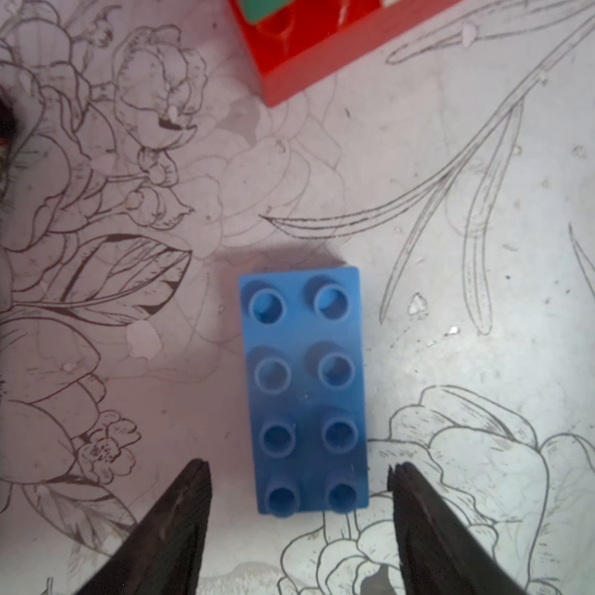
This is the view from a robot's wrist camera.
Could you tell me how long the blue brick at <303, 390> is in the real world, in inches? It's about 2.5 inches long.
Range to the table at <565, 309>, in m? Around 0.108 meters.
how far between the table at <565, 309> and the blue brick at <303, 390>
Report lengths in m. Somewhere around 0.089 meters.
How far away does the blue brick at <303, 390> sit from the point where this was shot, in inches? Estimated at 3.5 inches.
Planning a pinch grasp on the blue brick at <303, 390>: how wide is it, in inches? Close to 1.2 inches.
